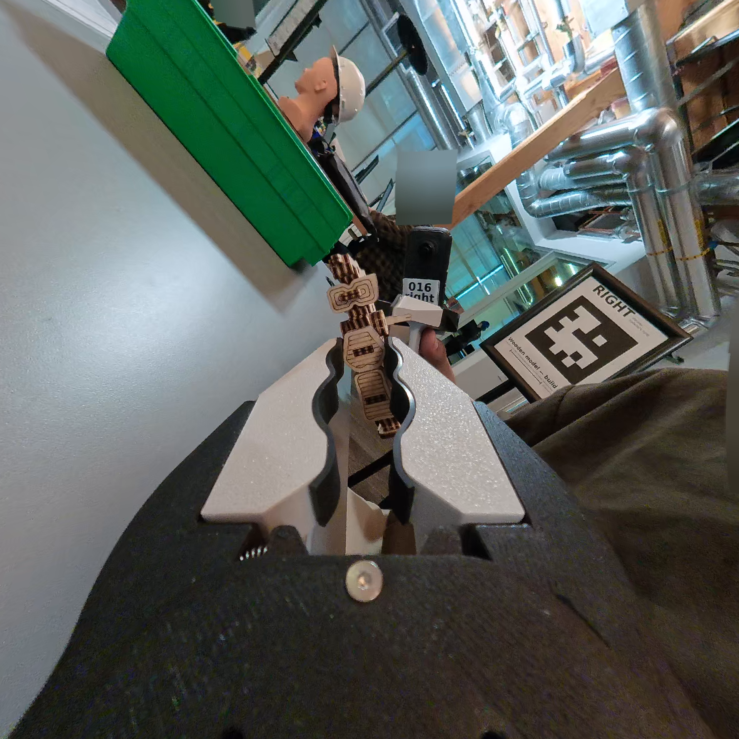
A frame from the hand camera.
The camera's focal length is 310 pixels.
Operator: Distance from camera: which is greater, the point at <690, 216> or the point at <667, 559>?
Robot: The point at <690, 216>.
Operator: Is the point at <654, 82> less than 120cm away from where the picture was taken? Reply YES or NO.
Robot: NO.
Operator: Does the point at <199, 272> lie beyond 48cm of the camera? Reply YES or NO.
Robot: NO.
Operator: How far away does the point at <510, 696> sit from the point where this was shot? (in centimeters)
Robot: 3.9cm.
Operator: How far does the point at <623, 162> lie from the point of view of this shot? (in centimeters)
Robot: 214.3cm.
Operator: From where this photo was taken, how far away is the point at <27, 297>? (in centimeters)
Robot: 11.7cm.
